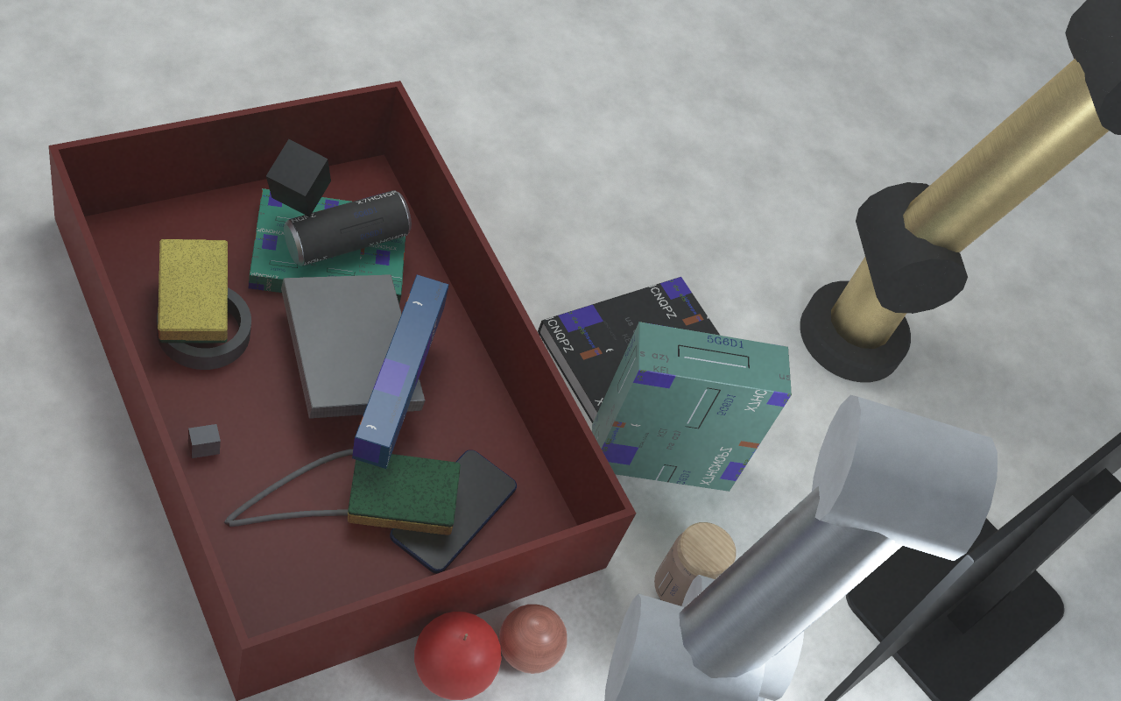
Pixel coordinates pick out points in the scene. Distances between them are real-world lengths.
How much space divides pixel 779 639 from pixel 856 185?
99.5cm

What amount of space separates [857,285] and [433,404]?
0.508 m

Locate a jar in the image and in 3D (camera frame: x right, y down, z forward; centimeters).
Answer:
(694, 560), at (13.2, 20.8, 143.8)

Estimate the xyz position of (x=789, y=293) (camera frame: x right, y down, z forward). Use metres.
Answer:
(0.283, -0.070, 1.795)

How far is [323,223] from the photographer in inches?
62.48

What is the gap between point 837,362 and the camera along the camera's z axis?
5.630ft

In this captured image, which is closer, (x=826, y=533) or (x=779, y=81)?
(x=826, y=533)

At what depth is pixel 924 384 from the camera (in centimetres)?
176.1

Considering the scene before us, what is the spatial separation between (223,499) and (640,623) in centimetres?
54.7

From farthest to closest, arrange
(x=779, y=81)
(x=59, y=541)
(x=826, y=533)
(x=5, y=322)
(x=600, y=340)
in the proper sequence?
1. (x=779, y=81)
2. (x=600, y=340)
3. (x=5, y=322)
4. (x=59, y=541)
5. (x=826, y=533)

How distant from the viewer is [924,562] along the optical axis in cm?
160.1

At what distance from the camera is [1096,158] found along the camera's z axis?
207.6cm

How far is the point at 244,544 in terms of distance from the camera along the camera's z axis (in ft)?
4.722

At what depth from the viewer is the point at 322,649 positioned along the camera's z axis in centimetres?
134.2

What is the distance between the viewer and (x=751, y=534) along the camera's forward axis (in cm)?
158.2

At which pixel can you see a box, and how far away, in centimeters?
(691, 406), 147.3 centimeters

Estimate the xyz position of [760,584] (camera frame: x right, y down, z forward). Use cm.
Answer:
(14.5, 17.0, 105.5)

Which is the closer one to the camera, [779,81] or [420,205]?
[420,205]

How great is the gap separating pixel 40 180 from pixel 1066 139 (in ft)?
3.632
